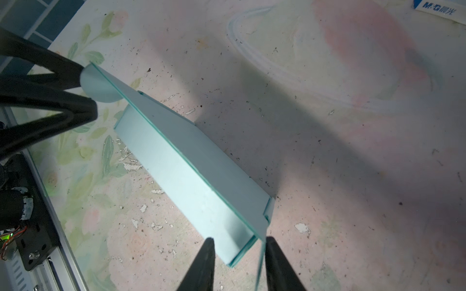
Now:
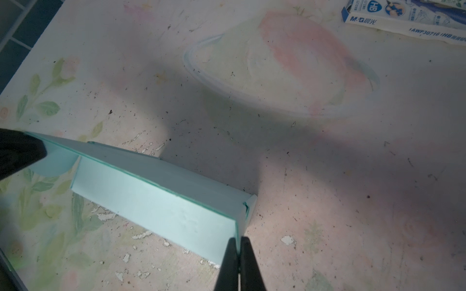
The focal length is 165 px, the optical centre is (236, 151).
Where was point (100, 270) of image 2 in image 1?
[119, 213]
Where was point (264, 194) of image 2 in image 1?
[286, 177]
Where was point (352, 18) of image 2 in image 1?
[425, 4]
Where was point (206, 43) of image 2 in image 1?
[253, 14]
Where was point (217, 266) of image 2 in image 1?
hidden
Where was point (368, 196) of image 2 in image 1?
[401, 203]
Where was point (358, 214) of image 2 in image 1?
[384, 219]
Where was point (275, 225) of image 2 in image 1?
[291, 210]
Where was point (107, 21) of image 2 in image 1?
out of view
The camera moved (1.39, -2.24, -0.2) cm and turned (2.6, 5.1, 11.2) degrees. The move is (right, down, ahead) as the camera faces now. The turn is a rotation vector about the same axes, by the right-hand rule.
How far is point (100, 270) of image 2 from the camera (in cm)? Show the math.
Same point in image 1: (119, 213)
Lens distortion: small, but non-square pixels can throw off triangulation
Depth ≈ 23.8 cm
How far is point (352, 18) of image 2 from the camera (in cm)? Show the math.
Same point in image 1: (425, 4)
Lens distortion: small, but non-square pixels can throw off triangulation
Depth ≈ 21.6 cm
